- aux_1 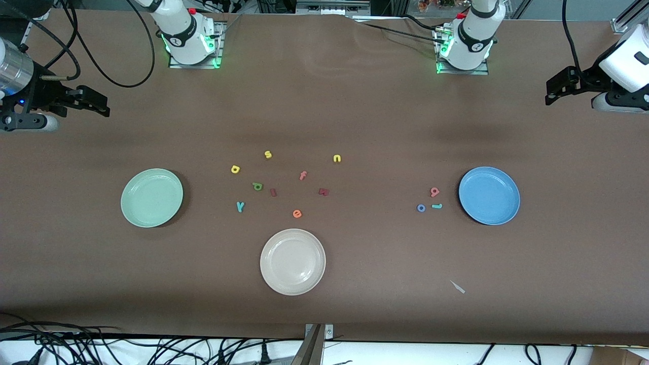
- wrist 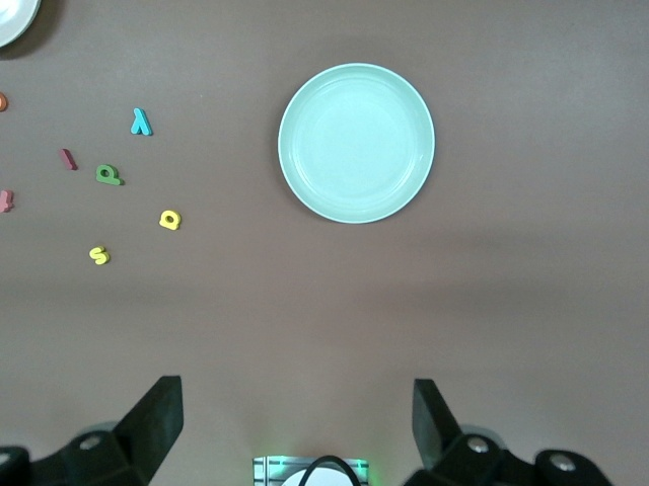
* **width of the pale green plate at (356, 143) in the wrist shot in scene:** 200 mm.
